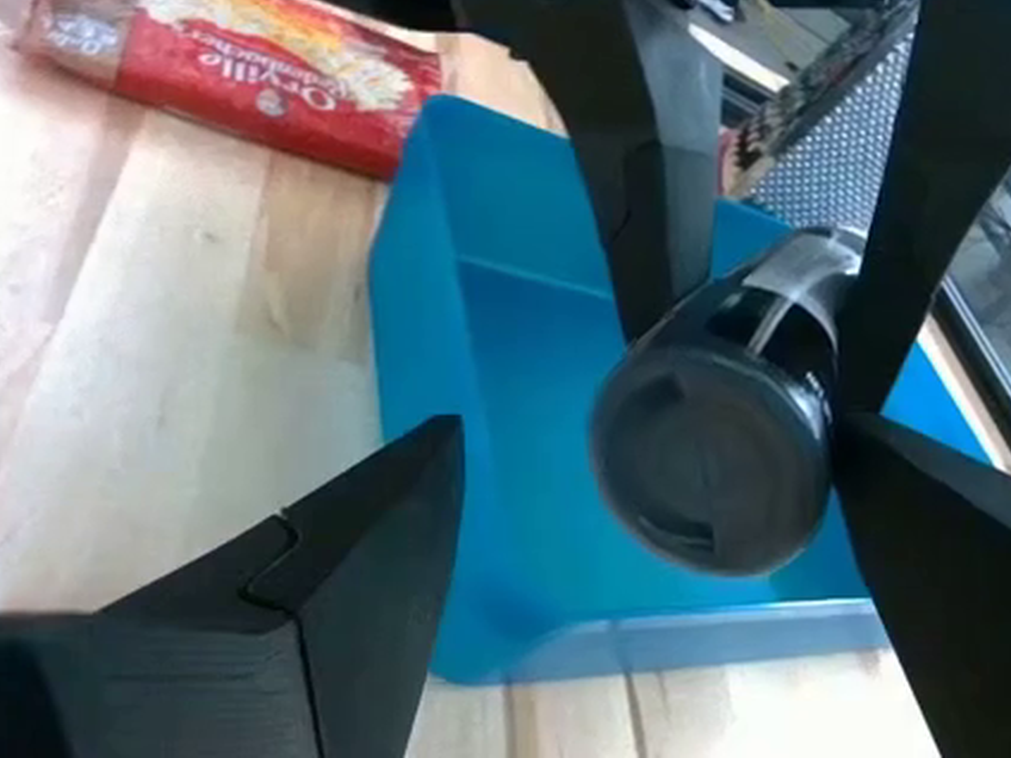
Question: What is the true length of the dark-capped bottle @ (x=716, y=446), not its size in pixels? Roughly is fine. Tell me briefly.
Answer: Best guess, 44 mm.

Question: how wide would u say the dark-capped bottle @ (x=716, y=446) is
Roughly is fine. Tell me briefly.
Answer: 30 mm, roughly.

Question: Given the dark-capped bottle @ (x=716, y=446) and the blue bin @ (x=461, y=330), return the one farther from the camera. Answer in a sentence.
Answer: The blue bin lies farther out.

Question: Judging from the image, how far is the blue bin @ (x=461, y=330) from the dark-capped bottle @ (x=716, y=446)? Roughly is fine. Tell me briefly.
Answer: 107 mm

